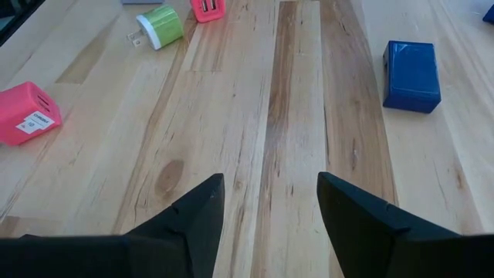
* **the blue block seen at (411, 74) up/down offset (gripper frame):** up by 0.037 m
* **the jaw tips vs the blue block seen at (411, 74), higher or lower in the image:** lower
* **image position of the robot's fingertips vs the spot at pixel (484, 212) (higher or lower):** higher
